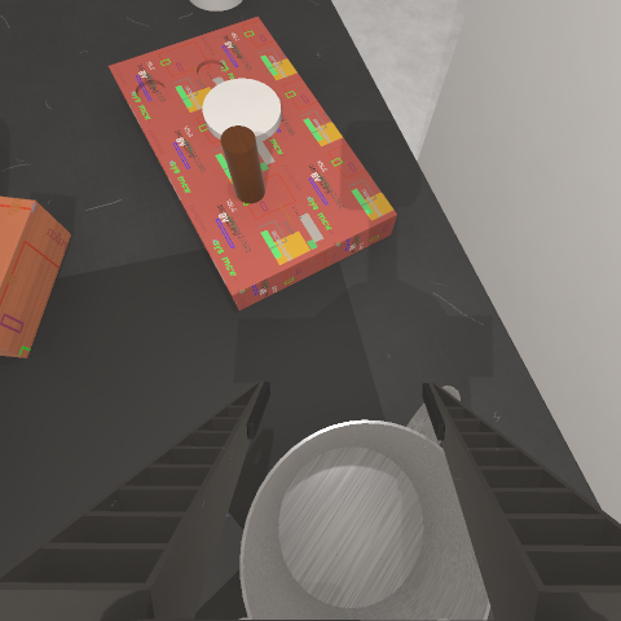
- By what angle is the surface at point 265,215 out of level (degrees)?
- 0°.
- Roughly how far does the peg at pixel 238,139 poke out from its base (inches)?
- 1.9 inches.
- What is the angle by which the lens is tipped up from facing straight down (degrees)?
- 20°.
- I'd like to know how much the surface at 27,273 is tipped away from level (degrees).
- 90°.
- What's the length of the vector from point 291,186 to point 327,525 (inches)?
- 8.2 inches.
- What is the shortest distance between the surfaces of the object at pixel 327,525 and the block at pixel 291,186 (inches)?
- 4.0 inches.
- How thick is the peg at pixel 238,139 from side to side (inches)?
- 0.8 inches.
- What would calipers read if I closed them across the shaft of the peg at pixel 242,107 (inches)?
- 2.1 inches.
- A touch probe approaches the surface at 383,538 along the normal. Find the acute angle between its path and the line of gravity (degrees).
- 0°.
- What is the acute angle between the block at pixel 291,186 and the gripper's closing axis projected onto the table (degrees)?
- 59°.
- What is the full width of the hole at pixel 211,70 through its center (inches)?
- 0.8 inches.
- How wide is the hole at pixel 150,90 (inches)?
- 0.8 inches.
